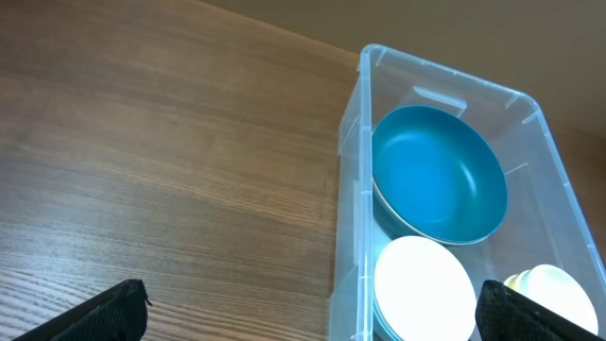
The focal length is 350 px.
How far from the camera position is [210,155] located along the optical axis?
17.80 inches

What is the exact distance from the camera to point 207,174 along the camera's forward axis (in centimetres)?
43.5

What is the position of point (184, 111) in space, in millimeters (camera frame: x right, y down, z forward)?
(-163, -81, 478)

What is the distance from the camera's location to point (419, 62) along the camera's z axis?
457 mm

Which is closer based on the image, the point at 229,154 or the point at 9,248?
the point at 9,248

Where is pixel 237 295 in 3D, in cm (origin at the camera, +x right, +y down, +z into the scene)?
(-7.0, 13.4, 36.7)

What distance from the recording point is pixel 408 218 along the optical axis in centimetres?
45.7

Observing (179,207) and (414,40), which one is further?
(414,40)

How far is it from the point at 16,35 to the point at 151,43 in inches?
6.47

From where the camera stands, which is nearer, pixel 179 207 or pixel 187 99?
pixel 179 207

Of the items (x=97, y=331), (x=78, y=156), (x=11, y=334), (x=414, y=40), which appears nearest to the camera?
(x=97, y=331)

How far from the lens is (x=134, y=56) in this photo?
50.7 centimetres

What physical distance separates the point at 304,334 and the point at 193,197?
0.658 feet

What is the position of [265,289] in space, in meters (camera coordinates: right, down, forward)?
(-0.041, 0.131, 0.379)

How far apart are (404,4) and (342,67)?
0.14 metres

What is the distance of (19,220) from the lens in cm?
35.2

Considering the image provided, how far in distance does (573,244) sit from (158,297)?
0.46 m

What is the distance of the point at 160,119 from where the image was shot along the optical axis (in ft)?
1.51

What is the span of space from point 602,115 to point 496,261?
484 millimetres

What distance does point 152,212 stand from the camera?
39.2cm

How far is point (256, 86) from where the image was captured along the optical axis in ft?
1.77

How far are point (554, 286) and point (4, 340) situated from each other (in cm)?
50.8

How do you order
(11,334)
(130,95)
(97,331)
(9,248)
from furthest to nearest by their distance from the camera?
(130,95) > (9,248) > (11,334) > (97,331)
